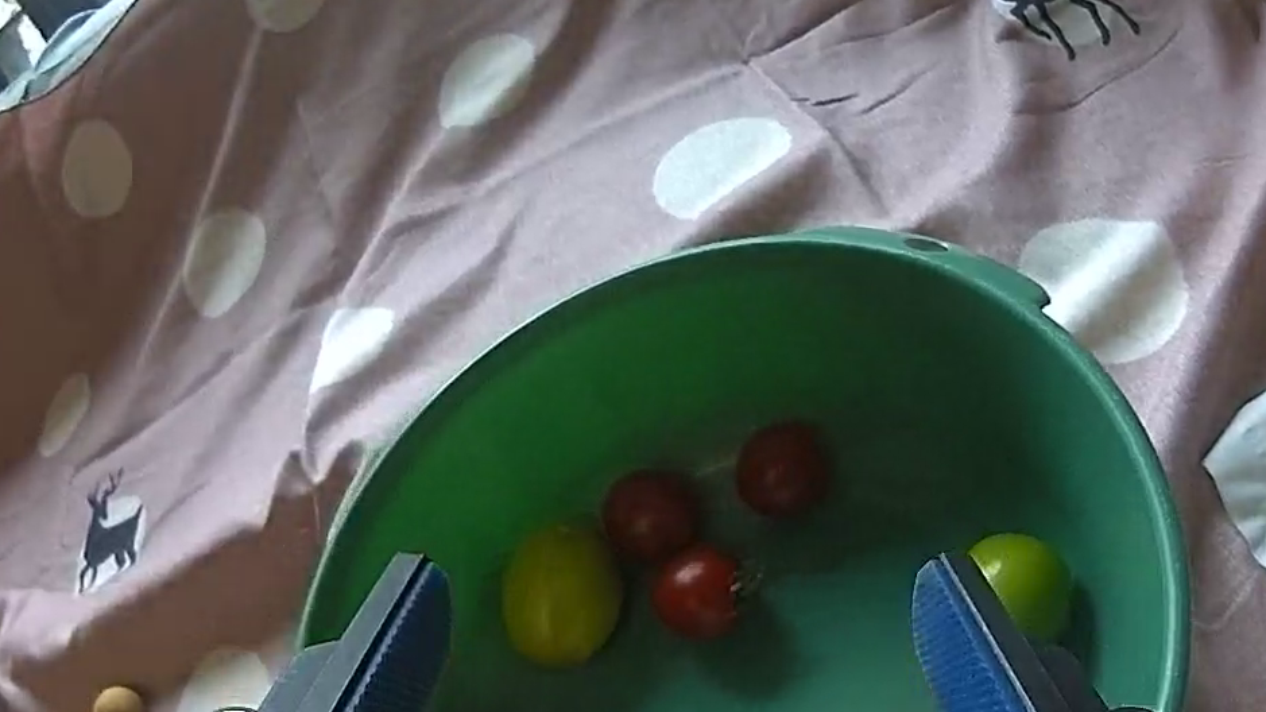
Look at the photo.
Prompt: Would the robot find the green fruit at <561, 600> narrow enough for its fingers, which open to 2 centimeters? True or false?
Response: false

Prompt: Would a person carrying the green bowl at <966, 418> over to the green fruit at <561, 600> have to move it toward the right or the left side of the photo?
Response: left

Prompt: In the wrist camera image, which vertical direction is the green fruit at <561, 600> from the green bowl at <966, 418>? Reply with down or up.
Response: down

